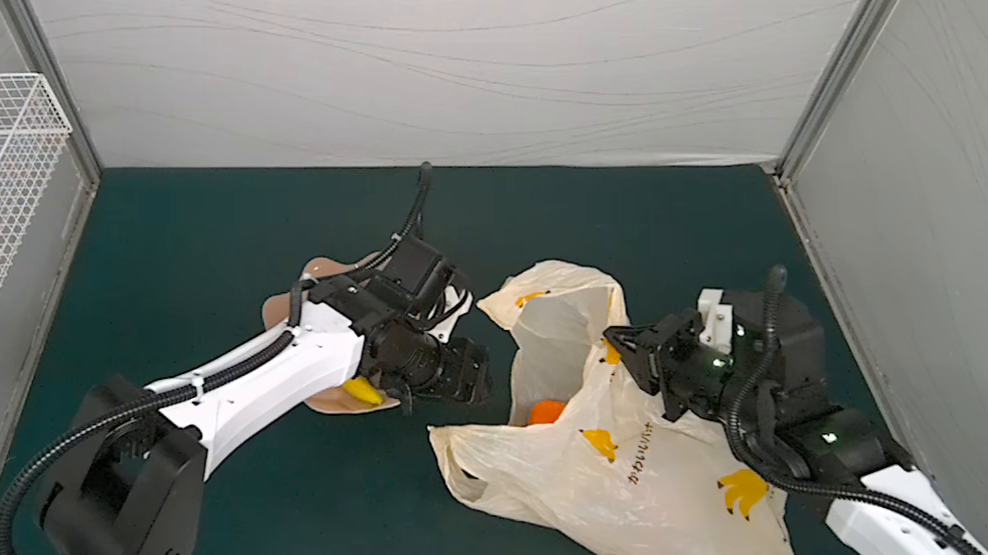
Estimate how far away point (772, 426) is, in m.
0.594
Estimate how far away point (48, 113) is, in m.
0.790
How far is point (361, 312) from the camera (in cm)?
62.5
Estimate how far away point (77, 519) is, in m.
0.473
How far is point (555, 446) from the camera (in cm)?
71.7
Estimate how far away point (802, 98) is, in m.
1.180
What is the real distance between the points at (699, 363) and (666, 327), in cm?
4.4
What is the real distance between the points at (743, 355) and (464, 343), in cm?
27.4
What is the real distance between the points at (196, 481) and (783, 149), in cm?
115.2
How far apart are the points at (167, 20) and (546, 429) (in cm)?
77.2
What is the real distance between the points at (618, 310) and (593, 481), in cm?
18.1
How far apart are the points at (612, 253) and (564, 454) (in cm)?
51.8
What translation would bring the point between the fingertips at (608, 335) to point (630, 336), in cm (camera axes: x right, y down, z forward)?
1.8, -0.2, -2.1
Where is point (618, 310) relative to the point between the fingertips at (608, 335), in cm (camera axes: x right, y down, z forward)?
1.2, -2.7, 0.3
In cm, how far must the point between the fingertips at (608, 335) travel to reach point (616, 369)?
4.9
